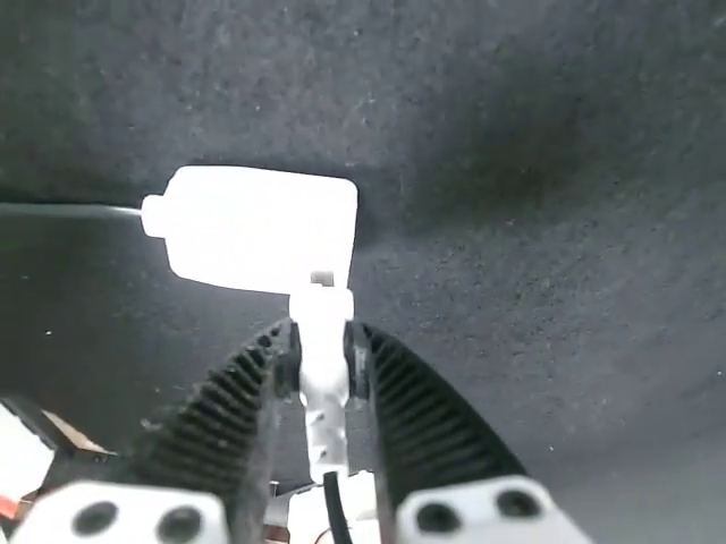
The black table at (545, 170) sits 138 millimeters from the camera.
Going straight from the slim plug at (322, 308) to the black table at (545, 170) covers 70 millimeters.
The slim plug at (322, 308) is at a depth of 126 millimeters.
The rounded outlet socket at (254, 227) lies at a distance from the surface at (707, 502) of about 284 millimeters.
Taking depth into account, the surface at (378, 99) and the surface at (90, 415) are 186 millimeters apart.
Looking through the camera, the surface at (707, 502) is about 268 millimeters away.
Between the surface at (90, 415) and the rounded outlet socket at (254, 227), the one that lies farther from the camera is the surface at (90, 415).
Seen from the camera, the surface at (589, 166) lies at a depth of 137 millimeters.
